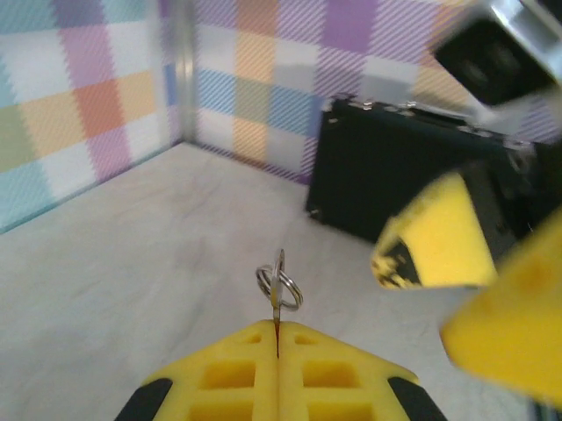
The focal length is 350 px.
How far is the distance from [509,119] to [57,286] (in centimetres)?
70.4

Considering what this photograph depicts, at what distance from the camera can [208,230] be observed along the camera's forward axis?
1.834 ft

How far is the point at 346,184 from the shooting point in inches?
20.63

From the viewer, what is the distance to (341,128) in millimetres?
482

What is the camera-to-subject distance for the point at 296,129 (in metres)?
0.72

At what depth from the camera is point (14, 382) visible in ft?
1.12

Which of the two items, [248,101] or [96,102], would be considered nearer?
[96,102]

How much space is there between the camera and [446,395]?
372mm

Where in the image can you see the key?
[278, 289]

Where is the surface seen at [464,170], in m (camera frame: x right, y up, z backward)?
(0.092, 0.020, -0.167)

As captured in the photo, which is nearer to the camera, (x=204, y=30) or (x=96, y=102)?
(x=96, y=102)

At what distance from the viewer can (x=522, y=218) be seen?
165 millimetres

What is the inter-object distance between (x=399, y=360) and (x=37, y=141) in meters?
0.60

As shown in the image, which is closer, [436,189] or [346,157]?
[436,189]

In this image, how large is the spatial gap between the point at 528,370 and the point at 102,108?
27.18 inches

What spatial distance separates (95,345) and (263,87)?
1.812ft

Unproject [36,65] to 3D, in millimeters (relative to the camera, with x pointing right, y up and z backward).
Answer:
(-348, 213, -495)

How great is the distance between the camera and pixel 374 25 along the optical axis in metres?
0.56
